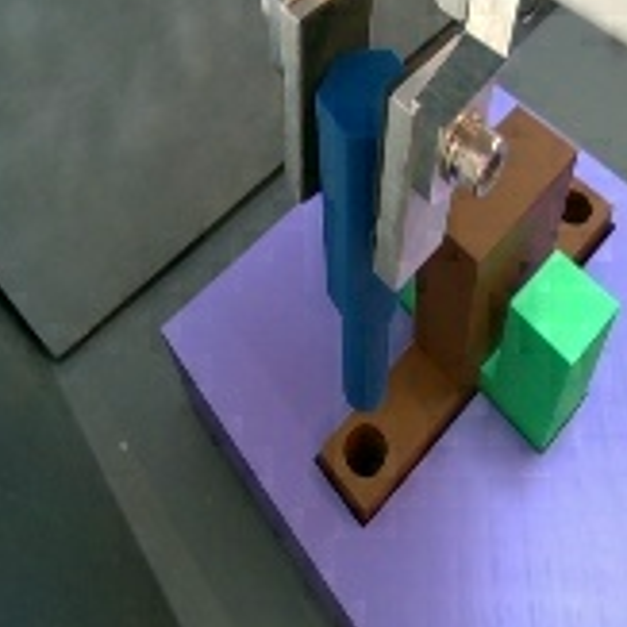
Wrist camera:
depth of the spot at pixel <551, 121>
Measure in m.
0.430 m
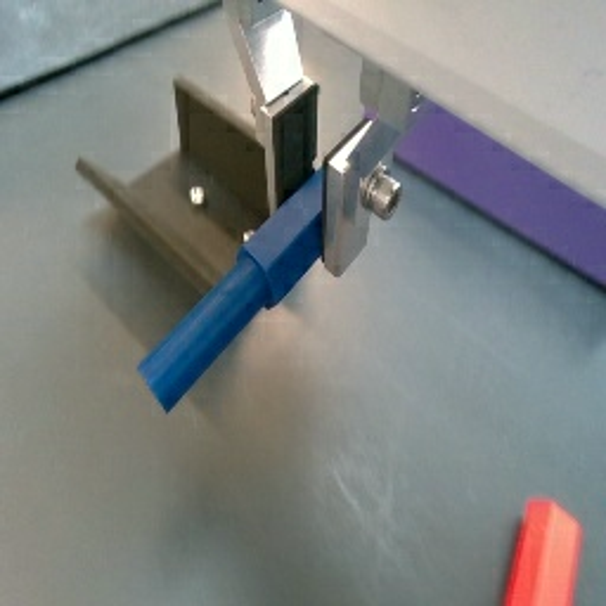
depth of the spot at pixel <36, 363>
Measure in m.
0.198 m
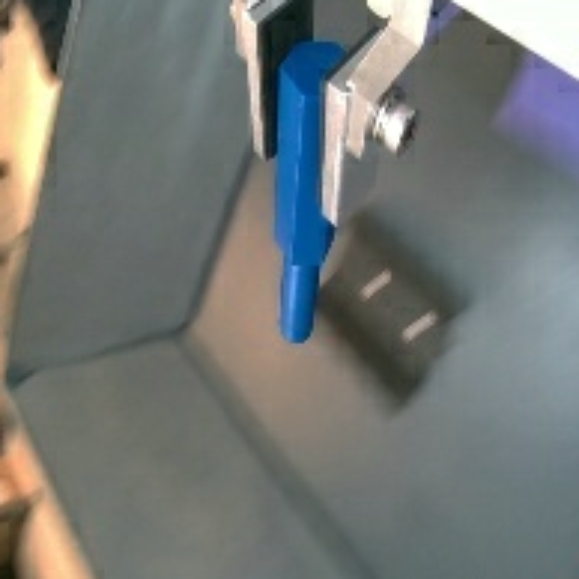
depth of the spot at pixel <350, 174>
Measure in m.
0.122 m
